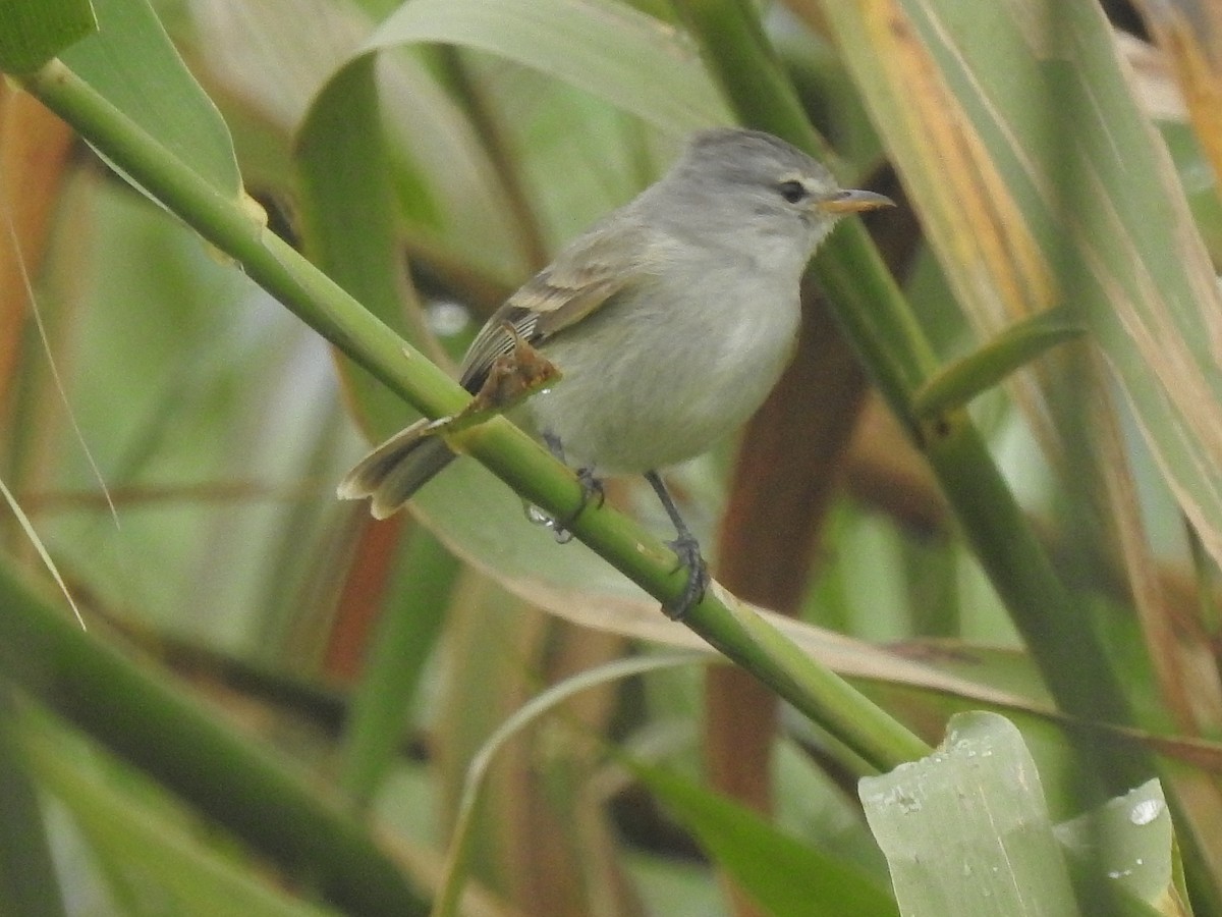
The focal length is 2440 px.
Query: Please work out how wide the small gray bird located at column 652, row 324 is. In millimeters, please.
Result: 43 millimeters
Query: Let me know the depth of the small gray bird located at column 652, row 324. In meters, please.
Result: 0.431 meters
